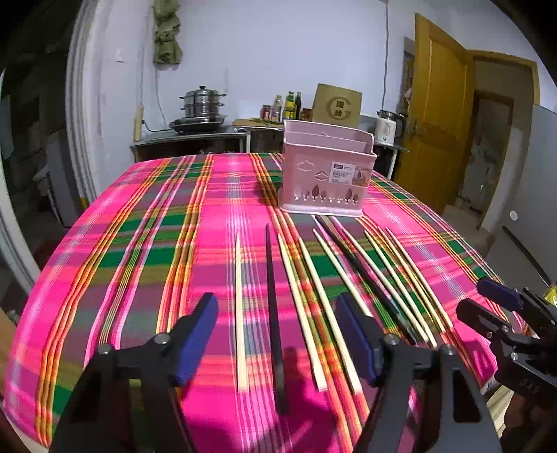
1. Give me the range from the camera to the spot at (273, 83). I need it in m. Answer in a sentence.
Along the camera's viewing axis, the spot at (273, 83) is 1.297 m out.
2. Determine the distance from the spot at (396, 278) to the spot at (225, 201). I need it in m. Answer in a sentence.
The distance separating the spot at (396, 278) and the spot at (225, 201) is roughly 0.285 m.
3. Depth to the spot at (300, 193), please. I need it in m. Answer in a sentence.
Relative to the camera, the spot at (300, 193) sits at a depth of 0.325 m.
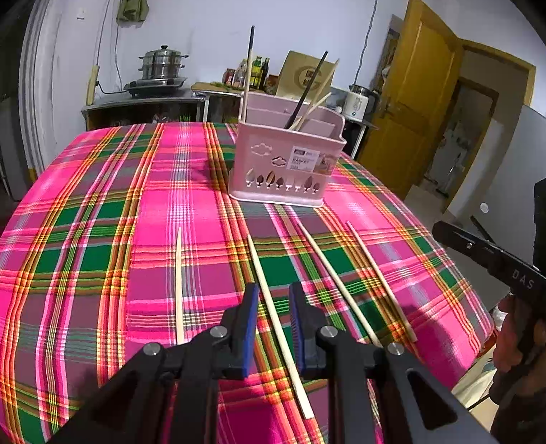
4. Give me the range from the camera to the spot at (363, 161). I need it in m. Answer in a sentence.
Along the camera's viewing axis, the spot at (363, 161) is 1.539 m out.
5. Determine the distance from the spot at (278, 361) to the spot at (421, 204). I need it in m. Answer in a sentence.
The distance separating the spot at (278, 361) and the spot at (421, 204) is roughly 2.999 m.
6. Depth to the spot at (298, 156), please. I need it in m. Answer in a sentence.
Relative to the camera, the spot at (298, 156) sits at a depth of 0.279 m.
